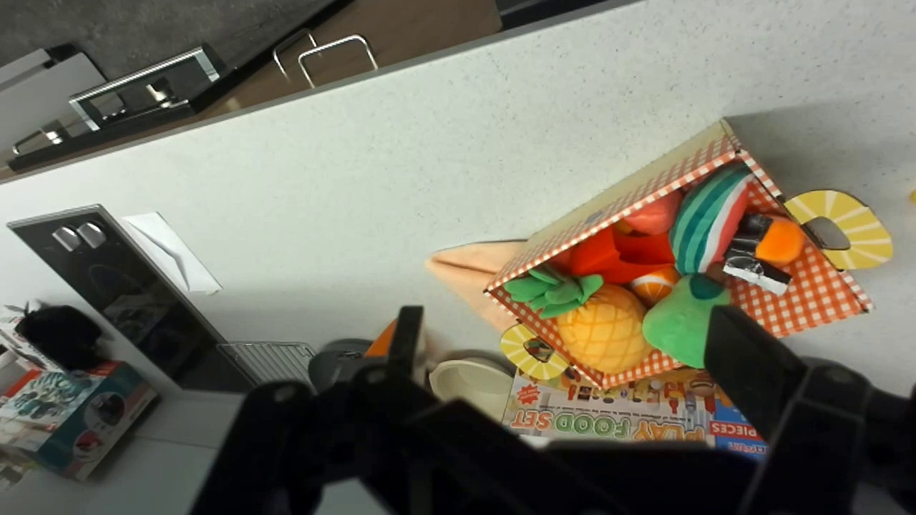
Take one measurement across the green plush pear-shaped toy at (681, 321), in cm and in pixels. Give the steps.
True size ~ 7.9 cm
Opposite edges: (669, 355), (700, 275)
Apparent size = sqrt((700 - 669)**2 + (355 - 275)**2) = 86 px
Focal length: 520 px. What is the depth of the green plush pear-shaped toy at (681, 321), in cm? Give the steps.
Depth = focal length * true size / apparent size = 520 * 7.9 / 86 = 47.8 cm
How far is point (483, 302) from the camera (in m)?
0.659
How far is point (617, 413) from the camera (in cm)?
55.2
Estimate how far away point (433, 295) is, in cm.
72.3
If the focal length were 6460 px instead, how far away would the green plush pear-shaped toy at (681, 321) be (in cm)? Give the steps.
Depth = focal length * true size / apparent size = 6460 * 7.9 / 86 = 593.4 cm
